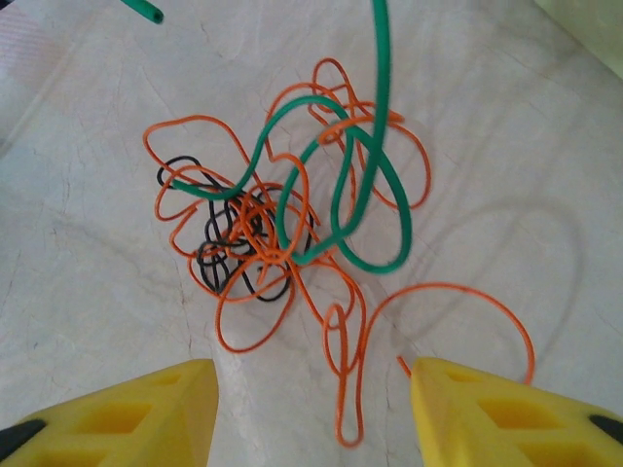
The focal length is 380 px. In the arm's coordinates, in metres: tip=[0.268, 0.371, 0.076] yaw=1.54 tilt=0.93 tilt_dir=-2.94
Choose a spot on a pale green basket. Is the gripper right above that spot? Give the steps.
Pale green basket: at (594, 21)
Spot straight below the gripper: (360, 390)
Offset right in the image ≈ 0.108 m
Offset up in the image ≈ 0.132 m
Image right, in the arm's axes = (cos(yaw), sin(yaw)) = (cos(1.54), sin(1.54)) = (0.031, 1.000)
Image up, in the arm's axes = (-sin(yaw), cos(yaw)) = (-1.000, 0.031)
Move = offset right × image right + offset up × image up = 0.108 × (0.031, 1.000) + 0.132 × (-1.000, 0.031) = (-0.129, 0.112) m
Goal = tip + move = (0.268, 0.371) + (-0.129, 0.112) = (0.139, 0.483) m
Distance to move = √((-0.129)² + 0.112²) = 0.171 m
Lined up (within 0.02 m)? 0.171 ≥ 0.02, so no
